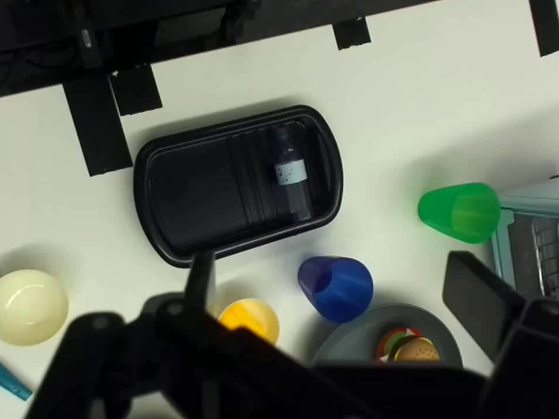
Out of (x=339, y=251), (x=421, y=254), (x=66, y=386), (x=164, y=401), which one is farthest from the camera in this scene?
(x=421, y=254)

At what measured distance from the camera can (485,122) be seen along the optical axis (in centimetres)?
64.9

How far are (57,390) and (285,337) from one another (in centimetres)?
51.3

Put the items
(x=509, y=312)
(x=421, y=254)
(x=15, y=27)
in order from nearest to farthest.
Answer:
(x=509, y=312) → (x=15, y=27) → (x=421, y=254)

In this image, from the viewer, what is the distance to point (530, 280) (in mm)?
597

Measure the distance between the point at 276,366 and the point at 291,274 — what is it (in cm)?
48.6

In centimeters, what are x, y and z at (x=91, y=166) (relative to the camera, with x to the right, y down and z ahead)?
(-21.4, -4.9, 47.1)

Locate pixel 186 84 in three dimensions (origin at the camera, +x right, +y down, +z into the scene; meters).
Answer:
(-0.111, -0.149, 0.500)

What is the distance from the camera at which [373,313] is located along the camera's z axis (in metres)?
0.589

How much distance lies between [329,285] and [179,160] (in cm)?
22.8

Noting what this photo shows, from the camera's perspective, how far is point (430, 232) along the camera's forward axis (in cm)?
63.7

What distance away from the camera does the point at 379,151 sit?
1.955 feet

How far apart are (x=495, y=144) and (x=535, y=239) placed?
158 mm

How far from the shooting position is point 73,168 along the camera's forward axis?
1.526ft

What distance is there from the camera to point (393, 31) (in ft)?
1.920

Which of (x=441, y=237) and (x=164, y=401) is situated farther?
(x=441, y=237)

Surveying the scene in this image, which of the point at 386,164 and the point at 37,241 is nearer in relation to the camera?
the point at 37,241

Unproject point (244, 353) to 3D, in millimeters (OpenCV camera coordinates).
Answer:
(-7, 30, 90)

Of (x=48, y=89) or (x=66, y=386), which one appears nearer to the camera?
(x=66, y=386)

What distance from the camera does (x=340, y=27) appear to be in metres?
0.559

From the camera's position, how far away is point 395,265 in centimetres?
62.2

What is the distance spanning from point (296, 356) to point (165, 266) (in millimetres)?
219

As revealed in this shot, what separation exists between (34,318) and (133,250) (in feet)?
0.420
